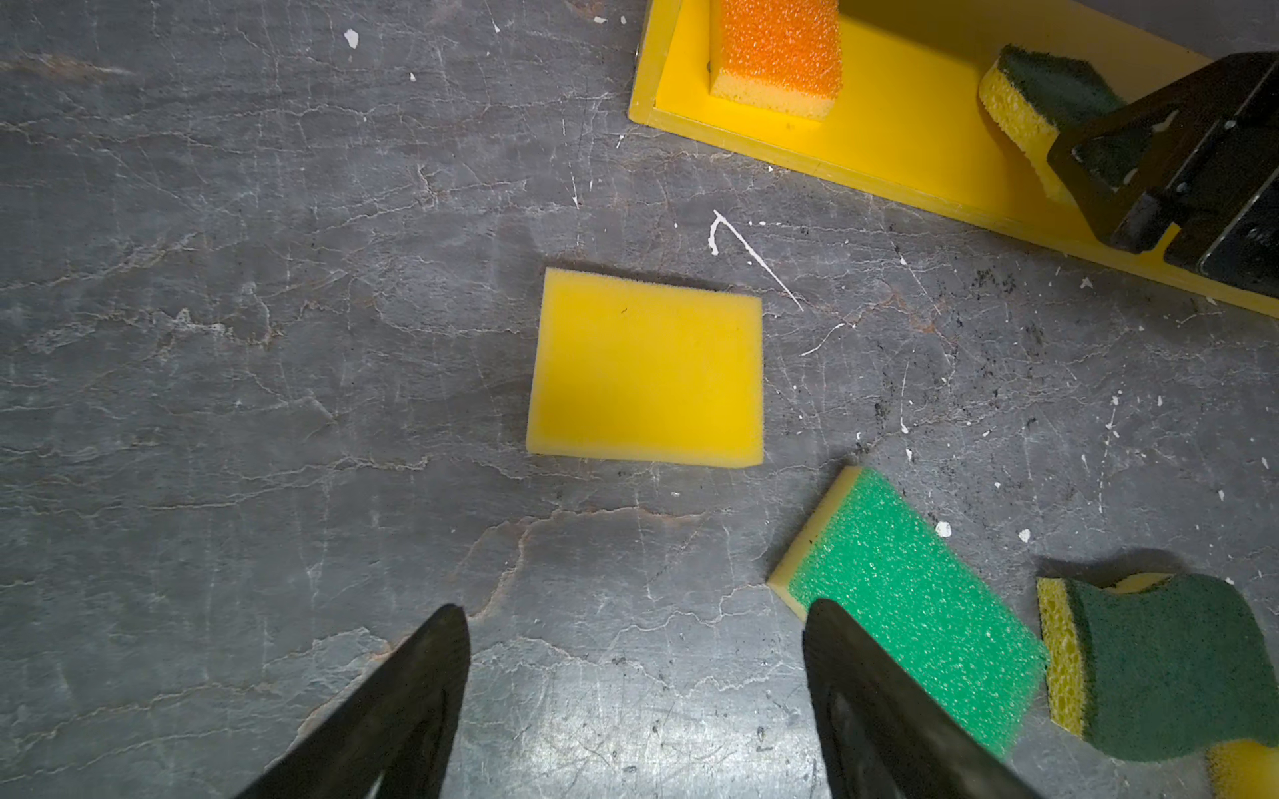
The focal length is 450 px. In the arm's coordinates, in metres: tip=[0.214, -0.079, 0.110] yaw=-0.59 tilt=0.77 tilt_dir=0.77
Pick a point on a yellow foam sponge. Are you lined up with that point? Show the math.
Yellow foam sponge: at (650, 356)
Where the gripper would land if lowered straight down: (586, 578)
Error right in the picture ≈ 0.022 m
Error up in the picture ≈ 0.084 m
Picture right, in the arm's axes = (cos(yaw), sin(yaw)) = (cos(-0.59), sin(-0.59)) = (0.831, -0.556)
Picture up, in the arm's axes = (-sin(yaw), cos(yaw)) = (0.556, 0.831)
Move = error right × picture right + error up × picture up = 0.022 × (0.831, -0.556) + 0.084 × (0.556, 0.831) = (0.065, 0.058) m
New position = tip + move = (0.214, -0.079) + (0.065, 0.058) = (0.279, -0.021) m
Distance to move = √(0.065² + 0.058²) = 0.087 m
Lined up (within 0.02 m)? 0.087 ≥ 0.02, so no
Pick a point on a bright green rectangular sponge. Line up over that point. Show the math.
Bright green rectangular sponge: at (868, 556)
Where the gripper would land if lowered straight down: (586, 578)
Error right in the picture ≈ 0.124 m
Error up in the picture ≈ 0.007 m
Picture right, in the arm's axes = (cos(yaw), sin(yaw)) = (cos(-0.59), sin(-0.59)) = (0.831, -0.556)
Picture up, in the arm's axes = (-sin(yaw), cos(yaw)) = (0.556, 0.831)
Move = error right × picture right + error up × picture up = 0.124 × (0.831, -0.556) + 0.007 × (0.556, 0.831) = (0.107, -0.063) m
New position = tip + move = (0.214, -0.079) + (0.107, -0.063) = (0.321, -0.142) m
Distance to move = √(0.107² + (-0.063)²) = 0.124 m
Lined up already (within 0.02 m)? 0.124 ≥ 0.02, so no
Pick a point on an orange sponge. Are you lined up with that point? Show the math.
Orange sponge: at (775, 40)
Where the gripper would land if lowered straight down: (586, 578)
Error right in the picture ≈ 0.091 m
Error up in the picture ≈ 0.254 m
Picture right, in the arm's axes = (cos(yaw), sin(yaw)) = (cos(-0.59), sin(-0.59)) = (0.831, -0.556)
Picture up, in the arm's axes = (-sin(yaw), cos(yaw)) = (0.556, 0.831)
Move = error right × picture right + error up × picture up = 0.091 × (0.831, -0.556) + 0.254 × (0.556, 0.831) = (0.217, 0.160) m
New position = tip + move = (0.214, -0.079) + (0.217, 0.160) = (0.431, 0.081) m
Distance to move = √(0.217² + 0.160²) = 0.270 m
Lined up (within 0.02 m)? 0.270 ≥ 0.02, so no
